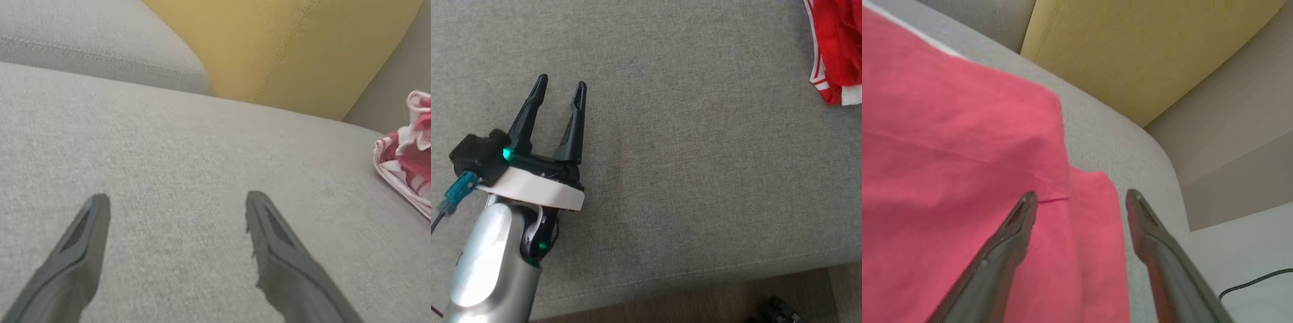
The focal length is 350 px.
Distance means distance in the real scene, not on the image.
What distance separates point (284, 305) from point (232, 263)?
8.8 centimetres

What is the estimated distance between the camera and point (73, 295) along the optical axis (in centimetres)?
7.2

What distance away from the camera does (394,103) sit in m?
0.75

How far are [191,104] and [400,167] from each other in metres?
0.21

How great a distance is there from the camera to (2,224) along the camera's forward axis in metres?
0.13

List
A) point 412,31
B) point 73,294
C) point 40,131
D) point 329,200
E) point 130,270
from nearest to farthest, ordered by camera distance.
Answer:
point 73,294 < point 130,270 < point 40,131 < point 329,200 < point 412,31

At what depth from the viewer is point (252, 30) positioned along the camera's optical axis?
0.61 meters

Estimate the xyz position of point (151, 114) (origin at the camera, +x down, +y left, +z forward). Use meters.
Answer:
(-0.037, 0.051, 0.272)

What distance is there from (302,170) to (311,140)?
0.09 m

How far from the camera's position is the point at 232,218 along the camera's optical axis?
19.6 centimetres

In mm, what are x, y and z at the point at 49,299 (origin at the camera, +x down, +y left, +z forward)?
(28, 33, 65)

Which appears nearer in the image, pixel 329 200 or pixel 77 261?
pixel 77 261

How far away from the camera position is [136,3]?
0.71 metres

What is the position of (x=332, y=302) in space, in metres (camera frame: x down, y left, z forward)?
(0.028, -0.023, 0.069)

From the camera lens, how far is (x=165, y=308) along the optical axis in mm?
132

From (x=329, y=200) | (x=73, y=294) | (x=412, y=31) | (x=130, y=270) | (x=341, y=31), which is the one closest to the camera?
(x=73, y=294)

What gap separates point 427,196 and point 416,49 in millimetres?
509

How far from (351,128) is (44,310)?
0.52 m

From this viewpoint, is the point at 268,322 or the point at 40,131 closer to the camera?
the point at 268,322

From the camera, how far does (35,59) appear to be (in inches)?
16.24

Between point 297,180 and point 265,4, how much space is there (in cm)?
42.2

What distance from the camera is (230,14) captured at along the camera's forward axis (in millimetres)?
651

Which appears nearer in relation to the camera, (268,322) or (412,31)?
(268,322)
